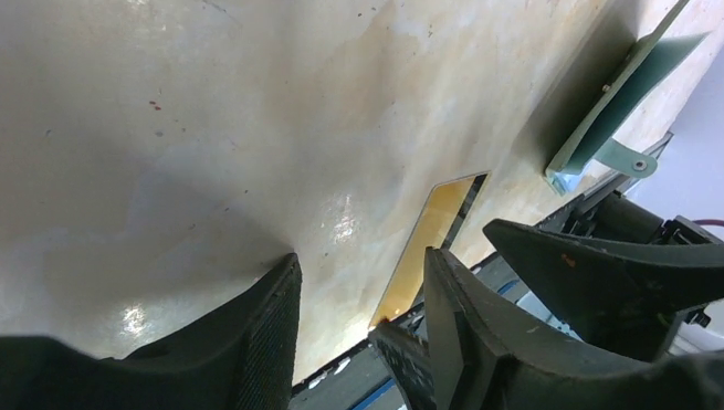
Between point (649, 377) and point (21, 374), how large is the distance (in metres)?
0.050

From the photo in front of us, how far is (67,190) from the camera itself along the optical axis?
84mm

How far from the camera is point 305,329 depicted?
18.4 cm

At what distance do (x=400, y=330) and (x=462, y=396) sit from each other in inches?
3.46

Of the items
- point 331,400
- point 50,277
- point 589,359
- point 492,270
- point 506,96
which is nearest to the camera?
point 589,359

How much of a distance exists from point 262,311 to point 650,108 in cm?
49.6

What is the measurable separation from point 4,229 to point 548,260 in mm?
213

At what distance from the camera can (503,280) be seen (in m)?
0.388

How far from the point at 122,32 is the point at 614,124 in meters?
0.233

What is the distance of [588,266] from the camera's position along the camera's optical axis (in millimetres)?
216

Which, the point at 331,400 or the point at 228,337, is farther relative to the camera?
the point at 331,400

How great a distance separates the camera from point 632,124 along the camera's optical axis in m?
0.445

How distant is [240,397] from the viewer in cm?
7.8

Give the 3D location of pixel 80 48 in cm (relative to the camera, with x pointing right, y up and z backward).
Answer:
(-4.3, 2.4, -7.2)

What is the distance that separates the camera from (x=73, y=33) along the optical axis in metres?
0.070

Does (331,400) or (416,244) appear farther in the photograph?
(331,400)

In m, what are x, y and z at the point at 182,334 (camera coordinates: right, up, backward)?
(-0.032, -0.023, -0.085)

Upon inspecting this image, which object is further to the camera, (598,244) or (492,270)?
(492,270)

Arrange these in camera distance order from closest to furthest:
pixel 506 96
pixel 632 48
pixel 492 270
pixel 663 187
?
pixel 506 96 < pixel 632 48 < pixel 492 270 < pixel 663 187

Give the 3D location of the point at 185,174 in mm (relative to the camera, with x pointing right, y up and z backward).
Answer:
(-37, 6, -100)

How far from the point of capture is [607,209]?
50.0cm

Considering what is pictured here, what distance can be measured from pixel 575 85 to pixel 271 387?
9.06 inches

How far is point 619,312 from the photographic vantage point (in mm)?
216
